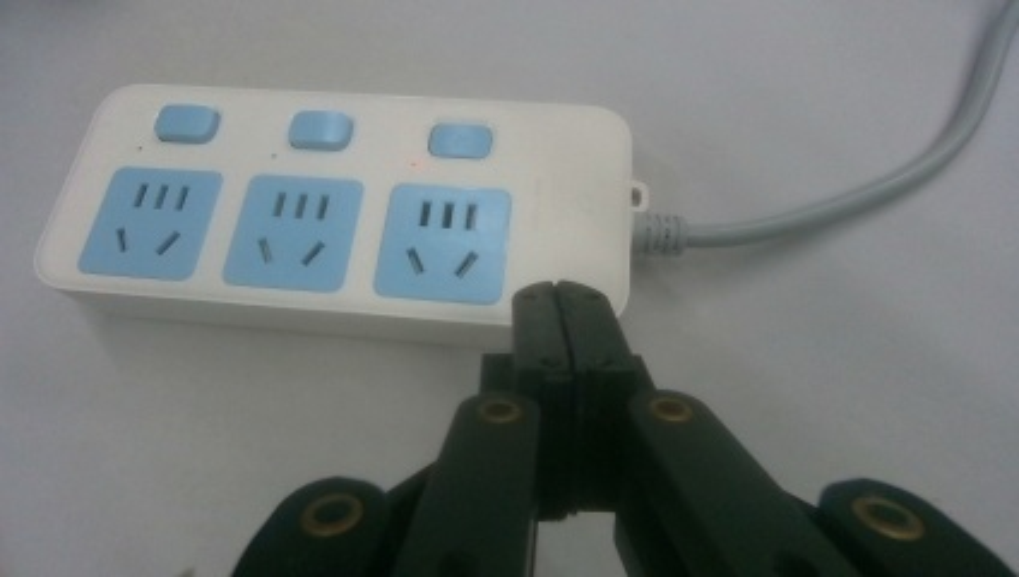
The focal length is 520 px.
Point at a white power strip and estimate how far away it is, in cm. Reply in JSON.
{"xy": [335, 212], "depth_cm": 14.6}
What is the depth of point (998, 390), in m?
0.153
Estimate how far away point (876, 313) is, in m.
0.161
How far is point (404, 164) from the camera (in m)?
0.151
